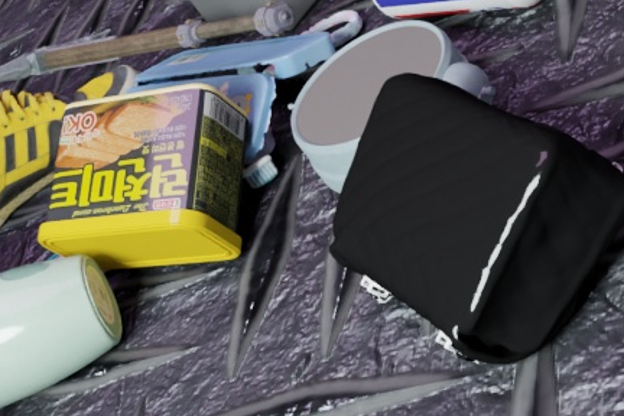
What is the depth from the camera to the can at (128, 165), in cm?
89.6
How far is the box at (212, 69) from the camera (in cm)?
100.5
